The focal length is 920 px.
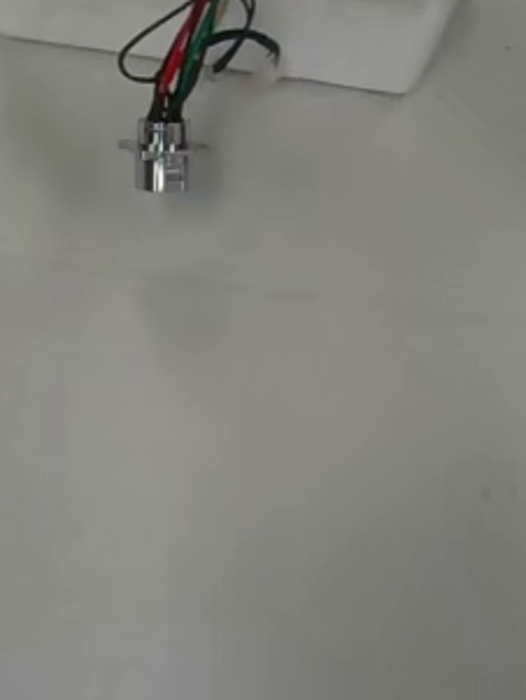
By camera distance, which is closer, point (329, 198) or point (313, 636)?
point (313, 636)

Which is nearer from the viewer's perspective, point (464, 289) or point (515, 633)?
point (515, 633)

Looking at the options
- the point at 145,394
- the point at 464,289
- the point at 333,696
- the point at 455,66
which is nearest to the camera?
the point at 333,696

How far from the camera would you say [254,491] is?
38.1 centimetres

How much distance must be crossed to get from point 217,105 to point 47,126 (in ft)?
0.293

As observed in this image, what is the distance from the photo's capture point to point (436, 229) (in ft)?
1.493

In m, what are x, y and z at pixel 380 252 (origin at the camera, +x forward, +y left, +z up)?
(0.444, -0.057, 0.048)

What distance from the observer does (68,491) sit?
370mm

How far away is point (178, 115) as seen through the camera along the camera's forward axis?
0.371m

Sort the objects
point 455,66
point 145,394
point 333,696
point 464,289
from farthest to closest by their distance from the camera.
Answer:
1. point 455,66
2. point 464,289
3. point 145,394
4. point 333,696

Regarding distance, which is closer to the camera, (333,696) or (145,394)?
(333,696)

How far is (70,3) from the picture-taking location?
17.31 inches

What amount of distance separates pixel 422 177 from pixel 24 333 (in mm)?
216

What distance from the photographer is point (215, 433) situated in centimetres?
39.0

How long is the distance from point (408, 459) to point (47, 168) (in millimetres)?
217

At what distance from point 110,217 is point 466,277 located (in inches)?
6.85

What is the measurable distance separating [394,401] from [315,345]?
43mm

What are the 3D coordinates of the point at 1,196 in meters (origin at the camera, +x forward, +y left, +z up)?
(0.426, 0.124, 0.073)

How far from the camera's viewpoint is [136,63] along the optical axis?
47.5 cm

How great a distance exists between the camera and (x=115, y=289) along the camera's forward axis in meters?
0.413

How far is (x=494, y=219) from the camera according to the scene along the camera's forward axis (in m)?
0.463

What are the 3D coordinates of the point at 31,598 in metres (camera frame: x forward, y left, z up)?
(0.350, 0.085, -0.091)

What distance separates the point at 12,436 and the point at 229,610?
0.360 feet
